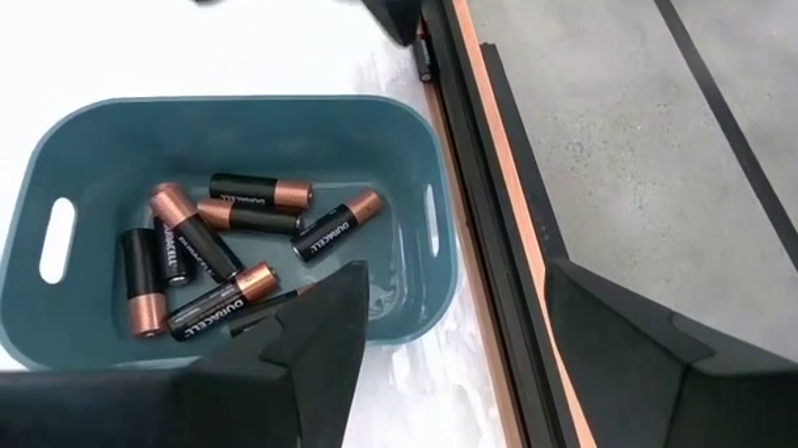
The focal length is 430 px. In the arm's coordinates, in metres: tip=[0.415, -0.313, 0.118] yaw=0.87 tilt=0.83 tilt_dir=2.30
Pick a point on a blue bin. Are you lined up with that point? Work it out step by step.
Blue bin: pixel (79, 147)
Where the gripper would land if lowered straight down: (422, 326)
Offset right in the image ≈ -0.143 m
Offset up in the image ≈ 0.068 m
Image right, in the arm's axes = (cos(yaw), sin(yaw)) = (cos(0.87), sin(0.87)) = (0.645, 0.764)
Image up, in the arm's axes = (-sin(yaw), cos(yaw)) = (-0.764, 0.645)
Move = offset right × image right + offset up × image up = -0.143 × (0.645, 0.764) + 0.068 × (-0.764, 0.645) = (-0.144, -0.065) m
Goal = tip + move = (0.415, -0.313) + (-0.144, -0.065) = (0.271, -0.378) m
Length of the move = √((-0.144)² + (-0.065)²) = 0.158 m
Lined up (within 0.02 m)? 0.158 ≥ 0.02, so no
